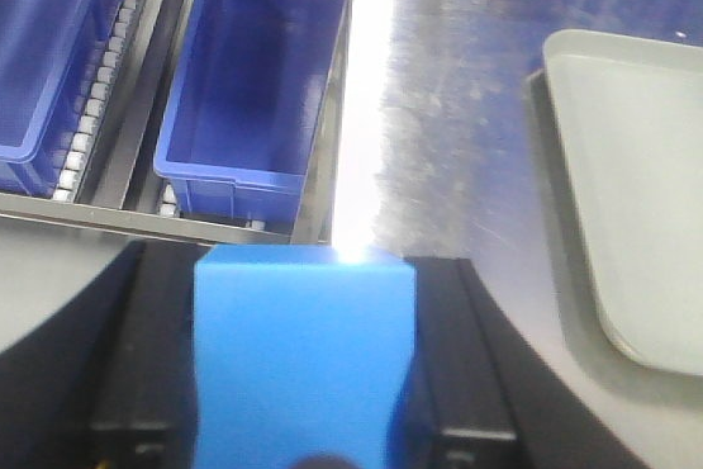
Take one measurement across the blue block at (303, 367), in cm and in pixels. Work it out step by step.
Actual span ≈ 3.1 cm
Opposite edges: (302, 457), (305, 246)
Apparent span = sqrt((305 - 302)^2 + (457 - 246)^2) = 211 px
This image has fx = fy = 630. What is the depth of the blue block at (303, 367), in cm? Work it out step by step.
Depth = focal length * actual span / apparent span = 630 * 3.1 / 211 = 9.3 cm
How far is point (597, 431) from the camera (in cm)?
7.2
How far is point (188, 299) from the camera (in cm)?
9.6
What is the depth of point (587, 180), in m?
0.37
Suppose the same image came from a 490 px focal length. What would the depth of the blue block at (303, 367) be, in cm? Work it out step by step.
Depth = focal length * actual span / apparent span = 490 * 3.1 / 211 = 7.2 cm
